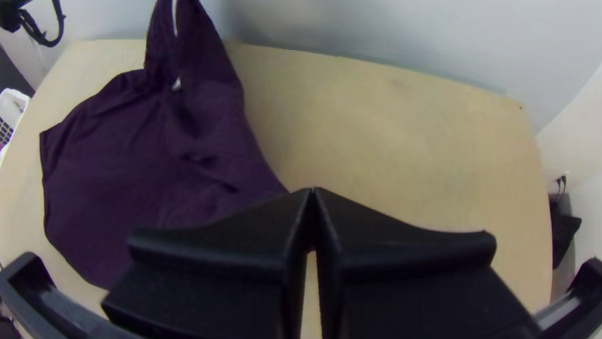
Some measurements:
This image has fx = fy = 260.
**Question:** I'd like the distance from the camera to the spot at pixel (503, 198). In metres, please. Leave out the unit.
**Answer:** 0.314

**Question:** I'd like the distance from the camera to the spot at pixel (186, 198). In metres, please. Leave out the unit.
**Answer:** 0.307

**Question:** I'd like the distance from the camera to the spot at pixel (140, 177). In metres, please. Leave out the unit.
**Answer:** 0.325

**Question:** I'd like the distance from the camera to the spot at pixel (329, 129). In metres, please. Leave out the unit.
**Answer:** 0.362

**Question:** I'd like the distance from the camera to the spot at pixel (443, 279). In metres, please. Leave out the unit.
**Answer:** 0.040

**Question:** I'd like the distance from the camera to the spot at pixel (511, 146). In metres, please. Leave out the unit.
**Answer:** 0.347

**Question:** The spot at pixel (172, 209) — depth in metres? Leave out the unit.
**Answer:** 0.303

